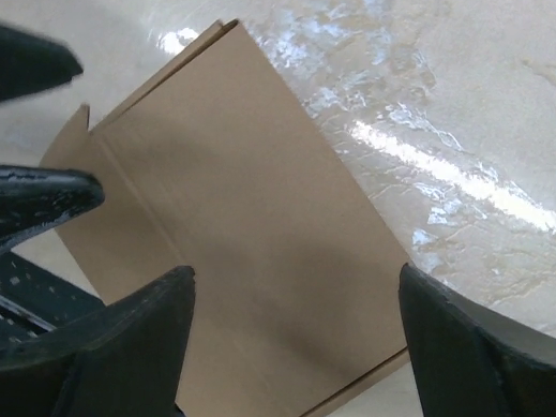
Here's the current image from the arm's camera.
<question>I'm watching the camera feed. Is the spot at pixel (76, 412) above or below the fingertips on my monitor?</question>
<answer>In the photo, the spot at pixel (76, 412) is below the fingertips.</answer>
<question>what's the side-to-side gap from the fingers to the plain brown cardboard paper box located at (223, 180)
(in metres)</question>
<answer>Roughly 0.035 metres to the left for the plain brown cardboard paper box located at (223, 180).</answer>
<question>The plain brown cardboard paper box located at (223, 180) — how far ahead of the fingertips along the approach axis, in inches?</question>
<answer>Approx. 2.5 inches.</answer>
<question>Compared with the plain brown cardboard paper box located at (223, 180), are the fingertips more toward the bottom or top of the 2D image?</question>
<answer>The fingertips are nearer the bottom of the 2D image than the plain brown cardboard paper box located at (223, 180).</answer>
